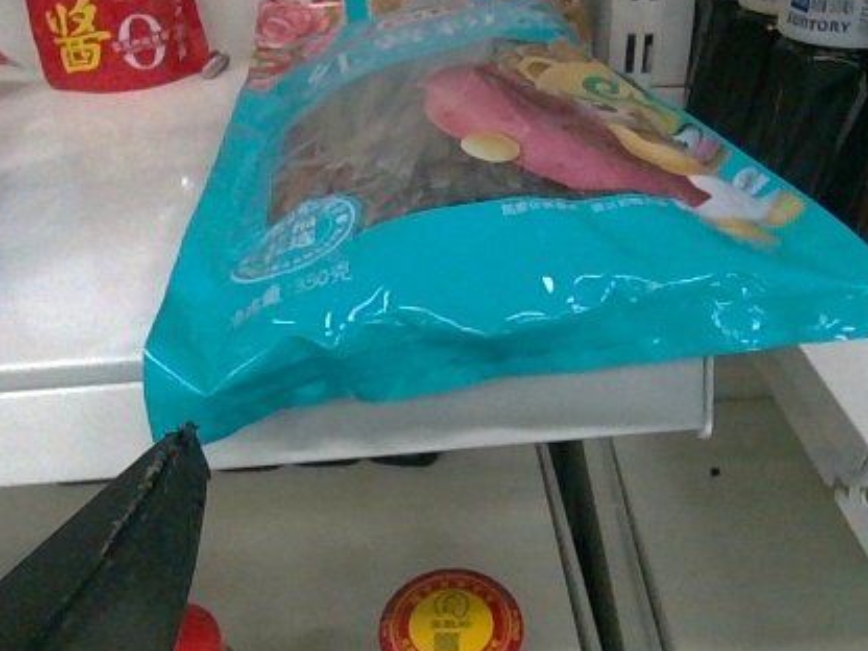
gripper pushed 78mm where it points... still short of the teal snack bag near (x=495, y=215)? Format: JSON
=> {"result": true}
